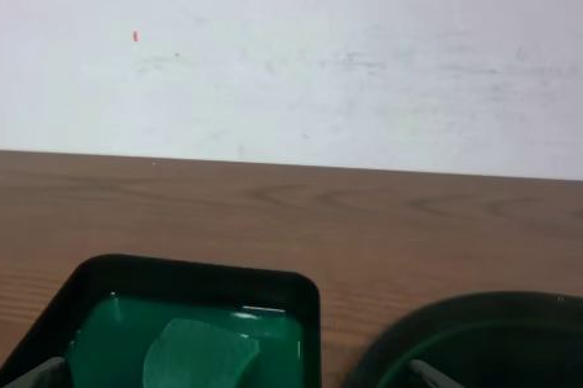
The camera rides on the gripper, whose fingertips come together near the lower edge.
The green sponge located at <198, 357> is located 0.182 metres from the end effector's fingertips.
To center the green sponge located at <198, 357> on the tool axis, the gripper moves 0.024 metres to the left and 0.118 metres down.
